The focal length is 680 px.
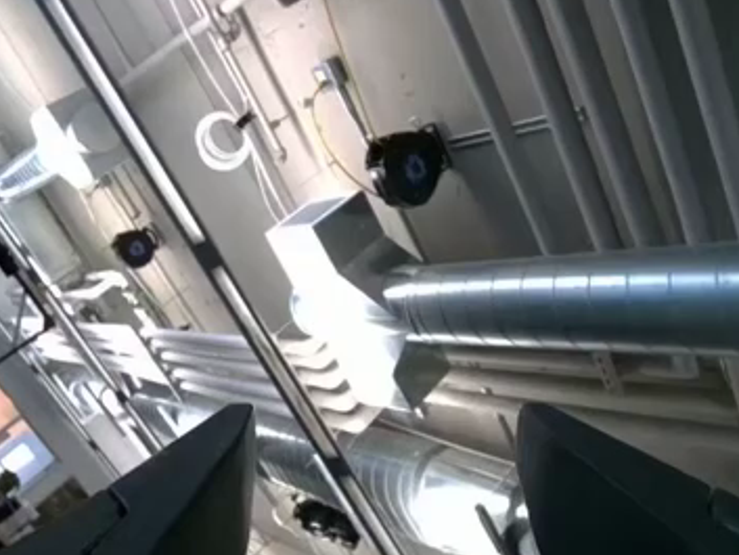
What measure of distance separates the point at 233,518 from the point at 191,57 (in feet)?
9.868

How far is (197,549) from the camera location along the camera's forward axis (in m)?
0.071

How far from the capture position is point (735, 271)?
1.520 meters

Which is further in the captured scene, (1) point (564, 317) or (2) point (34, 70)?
(2) point (34, 70)

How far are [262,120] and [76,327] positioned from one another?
6.563ft

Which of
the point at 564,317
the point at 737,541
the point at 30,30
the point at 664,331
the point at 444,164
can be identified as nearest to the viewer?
the point at 737,541

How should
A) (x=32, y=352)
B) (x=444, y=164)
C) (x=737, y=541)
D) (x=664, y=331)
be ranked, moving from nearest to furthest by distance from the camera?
(x=737, y=541) → (x=664, y=331) → (x=444, y=164) → (x=32, y=352)

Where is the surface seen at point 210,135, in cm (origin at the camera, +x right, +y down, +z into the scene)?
(-69.4, -61.6, 296.2)

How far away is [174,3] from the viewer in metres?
2.746

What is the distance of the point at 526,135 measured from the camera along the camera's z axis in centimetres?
212.1

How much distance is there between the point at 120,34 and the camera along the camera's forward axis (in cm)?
302.9

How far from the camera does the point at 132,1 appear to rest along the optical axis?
113.38 inches

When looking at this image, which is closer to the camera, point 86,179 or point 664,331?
point 664,331

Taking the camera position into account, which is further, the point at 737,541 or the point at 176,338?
the point at 176,338

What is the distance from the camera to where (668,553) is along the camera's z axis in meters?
0.067

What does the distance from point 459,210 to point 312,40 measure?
79.2cm

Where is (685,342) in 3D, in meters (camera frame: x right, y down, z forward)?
(0.742, 0.154, 1.619)

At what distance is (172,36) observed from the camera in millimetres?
2845

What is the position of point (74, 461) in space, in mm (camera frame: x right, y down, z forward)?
(-1817, 1133, 4016)

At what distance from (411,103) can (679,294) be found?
1.126m

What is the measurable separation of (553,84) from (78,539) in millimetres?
1980

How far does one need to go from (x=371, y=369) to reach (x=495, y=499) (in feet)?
2.334

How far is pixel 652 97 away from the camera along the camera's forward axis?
172.0 centimetres
